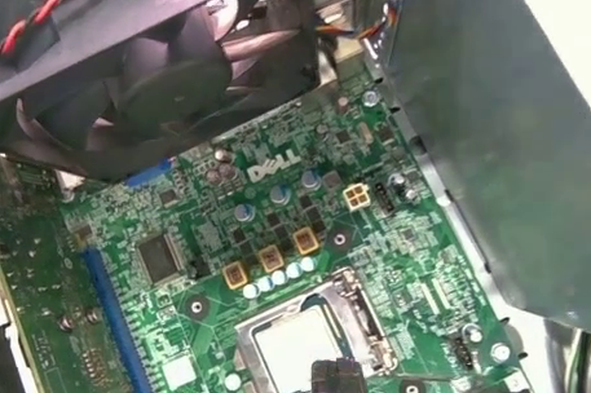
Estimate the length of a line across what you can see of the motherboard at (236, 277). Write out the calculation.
Real size ≈ 17.8 cm
Edges: (17, 328), (451, 229)
Apparent size = √((451 - 17)² + (328 - 229)²) = 445 px
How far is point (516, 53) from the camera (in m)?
0.124
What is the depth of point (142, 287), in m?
0.241
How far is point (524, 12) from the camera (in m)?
0.111
